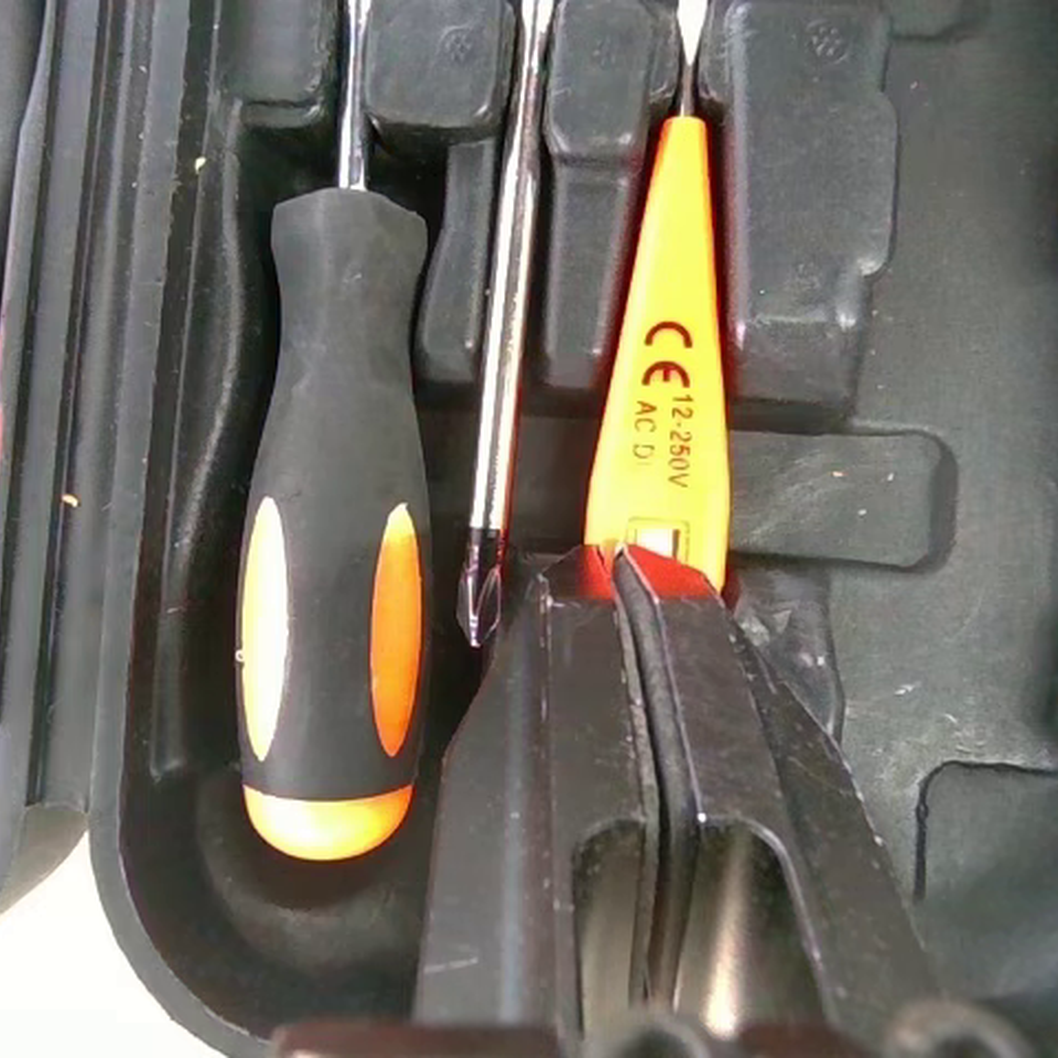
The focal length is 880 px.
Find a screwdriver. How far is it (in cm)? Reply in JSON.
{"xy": [336, 567], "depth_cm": 9.7}
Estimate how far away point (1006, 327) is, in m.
0.11
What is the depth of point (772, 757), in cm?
6.4
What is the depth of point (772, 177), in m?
0.10
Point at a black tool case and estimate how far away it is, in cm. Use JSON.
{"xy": [984, 197], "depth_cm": 11.5}
